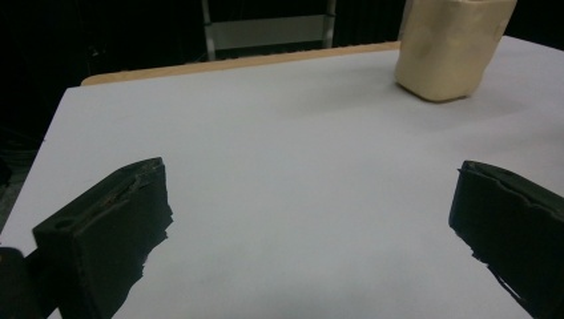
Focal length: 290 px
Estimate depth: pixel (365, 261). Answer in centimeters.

Approximately 17.7cm.

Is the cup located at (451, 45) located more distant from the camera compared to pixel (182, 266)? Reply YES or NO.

YES.

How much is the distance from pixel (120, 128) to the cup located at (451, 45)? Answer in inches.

It comes to 14.0in.

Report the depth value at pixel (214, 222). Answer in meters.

Close to 0.199m.

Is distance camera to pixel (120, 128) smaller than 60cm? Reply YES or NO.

YES.

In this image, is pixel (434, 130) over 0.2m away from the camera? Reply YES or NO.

YES.

